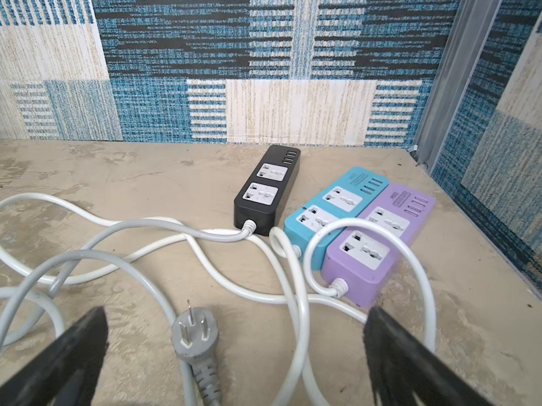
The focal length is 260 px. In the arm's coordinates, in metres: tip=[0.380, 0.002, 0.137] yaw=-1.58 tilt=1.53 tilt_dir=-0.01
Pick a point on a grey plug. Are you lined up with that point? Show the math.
Grey plug: at (193, 333)
Spot straight below the gripper: below the picture
Gap right in the picture ≈ -0.036 m
Gap up in the picture ≈ 0.057 m
Picture right, in the arm's axes = (cos(yaw), sin(yaw)) = (cos(-1.58), sin(-1.58)) = (-0.009, -1.000)
Picture up, in the arm's axes = (-sin(yaw), cos(yaw)) = (1.000, -0.009)
Move = gap right × picture right + gap up × picture up = -0.036 × (-0.009, -1.000) + 0.057 × (1.000, -0.009) = (0.057, 0.035) m
New position = tip + move = (0.380, 0.002) + (0.057, 0.035) = (0.437, 0.037) m
Distance to move = √(0.057² + 0.035²) = 0.067 m
Lined up (within 0.02 m)? 0.067 ≥ 0.02, so no
